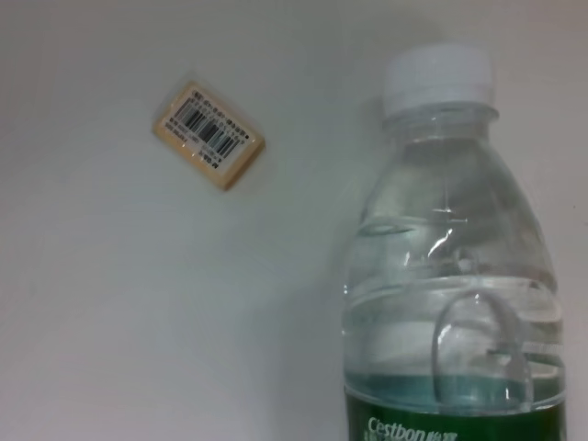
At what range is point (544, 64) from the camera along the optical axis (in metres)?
0.193

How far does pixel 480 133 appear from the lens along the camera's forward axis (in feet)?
0.605

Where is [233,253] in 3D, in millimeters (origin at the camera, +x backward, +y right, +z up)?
(-191, -23, -11)

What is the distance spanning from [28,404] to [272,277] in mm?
92

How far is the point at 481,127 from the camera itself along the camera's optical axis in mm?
184

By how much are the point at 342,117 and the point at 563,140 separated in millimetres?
76

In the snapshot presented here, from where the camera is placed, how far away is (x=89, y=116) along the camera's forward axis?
19.4cm

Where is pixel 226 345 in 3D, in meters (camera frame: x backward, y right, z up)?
(-0.190, -0.025, -0.042)

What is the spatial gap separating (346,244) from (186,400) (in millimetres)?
76

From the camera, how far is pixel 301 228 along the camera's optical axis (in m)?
0.192

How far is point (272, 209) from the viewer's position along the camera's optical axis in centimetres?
19.2

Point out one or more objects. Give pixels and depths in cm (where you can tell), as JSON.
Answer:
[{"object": "bottle", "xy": [450, 265]}, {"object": "eraser", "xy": [208, 135], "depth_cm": 18.4}]

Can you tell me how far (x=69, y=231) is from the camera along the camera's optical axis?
0.192m

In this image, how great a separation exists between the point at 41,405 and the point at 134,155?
9.0cm

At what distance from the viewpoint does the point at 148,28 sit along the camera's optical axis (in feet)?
0.641
